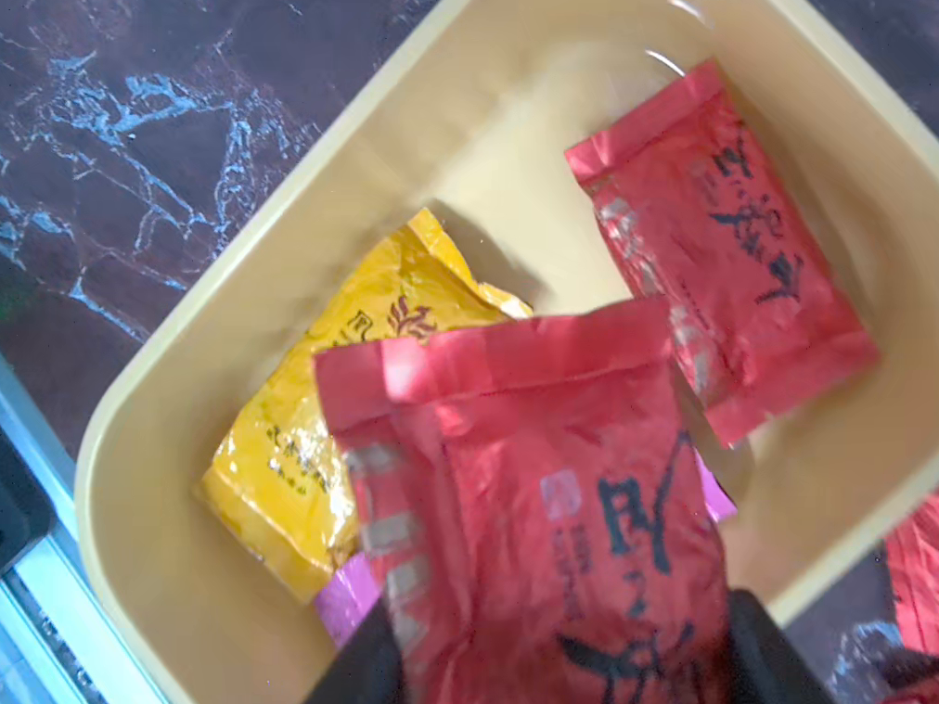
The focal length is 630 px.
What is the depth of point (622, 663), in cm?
7.8
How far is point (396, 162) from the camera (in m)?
0.192
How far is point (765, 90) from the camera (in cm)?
18.6
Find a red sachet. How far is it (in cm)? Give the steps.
Location: (699, 219)
Edges: (635, 108), (800, 404)
Apparent span = sqrt((800 - 635)^2 + (404 - 108)^2) = 339 px
Real span ≈ 9.9 cm
Depth = focal length * real span / apparent span = 630 * 9.9 / 339 = 18.4 cm
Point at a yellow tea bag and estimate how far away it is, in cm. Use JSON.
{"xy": [277, 493], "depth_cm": 20.1}
